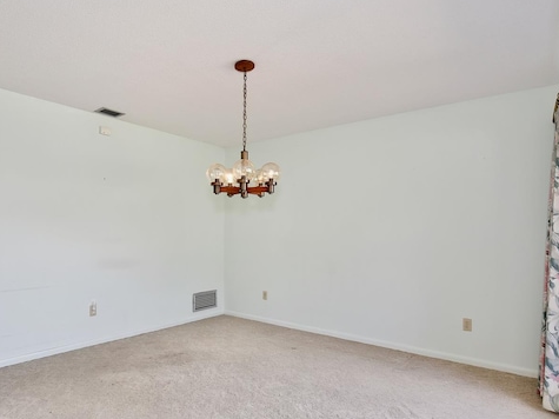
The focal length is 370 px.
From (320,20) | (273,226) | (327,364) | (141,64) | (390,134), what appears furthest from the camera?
(273,226)

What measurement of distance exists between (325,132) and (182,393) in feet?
10.4

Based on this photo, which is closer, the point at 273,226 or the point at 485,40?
the point at 485,40

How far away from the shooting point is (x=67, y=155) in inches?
142

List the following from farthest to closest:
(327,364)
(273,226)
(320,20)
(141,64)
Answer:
1. (273,226)
2. (327,364)
3. (141,64)
4. (320,20)

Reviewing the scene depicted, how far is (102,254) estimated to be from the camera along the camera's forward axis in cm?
389

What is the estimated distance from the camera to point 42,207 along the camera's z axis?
134 inches

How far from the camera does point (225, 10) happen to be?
206 cm

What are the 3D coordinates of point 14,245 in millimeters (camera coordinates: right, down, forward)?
(-2389, 324, 3186)

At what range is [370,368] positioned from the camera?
3.27 meters

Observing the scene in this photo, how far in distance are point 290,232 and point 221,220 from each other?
1164 mm

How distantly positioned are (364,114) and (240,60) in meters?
1.79

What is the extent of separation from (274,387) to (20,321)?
2.37 meters

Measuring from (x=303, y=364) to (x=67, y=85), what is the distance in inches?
125

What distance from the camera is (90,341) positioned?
370 cm

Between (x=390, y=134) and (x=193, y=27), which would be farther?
(x=390, y=134)

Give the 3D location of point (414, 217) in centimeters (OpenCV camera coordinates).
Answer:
(135, 8, 385)

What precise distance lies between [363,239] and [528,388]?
6.16ft

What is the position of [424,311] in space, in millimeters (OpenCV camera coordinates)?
(1411, 1004, 3745)

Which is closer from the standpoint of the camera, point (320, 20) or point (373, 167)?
point (320, 20)

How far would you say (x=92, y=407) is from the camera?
2389mm

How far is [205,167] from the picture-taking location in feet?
16.9

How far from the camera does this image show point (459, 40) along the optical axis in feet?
8.12
